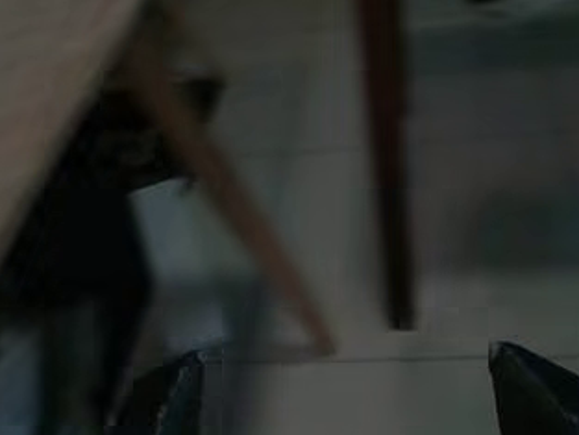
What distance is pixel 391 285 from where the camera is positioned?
1.07m

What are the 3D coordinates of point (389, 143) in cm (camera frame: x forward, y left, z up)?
(89.8, -11.7, 8.6)

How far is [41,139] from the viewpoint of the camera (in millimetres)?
420

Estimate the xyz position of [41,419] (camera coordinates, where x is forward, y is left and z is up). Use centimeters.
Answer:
(66.2, 22.3, -18.1)

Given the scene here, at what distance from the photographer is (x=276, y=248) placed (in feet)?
3.05

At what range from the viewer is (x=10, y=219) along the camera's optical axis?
0.37 meters

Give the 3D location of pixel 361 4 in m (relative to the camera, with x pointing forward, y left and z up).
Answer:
(0.795, -0.074, 0.218)

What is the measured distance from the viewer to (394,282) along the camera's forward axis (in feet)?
3.49

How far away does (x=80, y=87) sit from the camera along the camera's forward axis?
1.512 feet

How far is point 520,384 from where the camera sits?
9.8cm

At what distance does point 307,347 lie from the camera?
1133 millimetres

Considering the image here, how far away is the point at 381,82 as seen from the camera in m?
0.85
